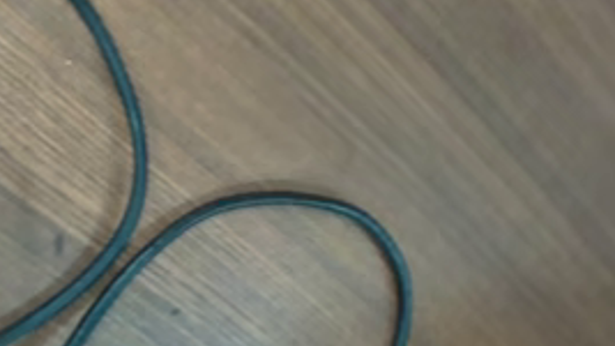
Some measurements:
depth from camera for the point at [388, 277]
approximately 35.3 cm

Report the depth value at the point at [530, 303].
approximately 40.3 cm

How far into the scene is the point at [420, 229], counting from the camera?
approximately 36.0 cm

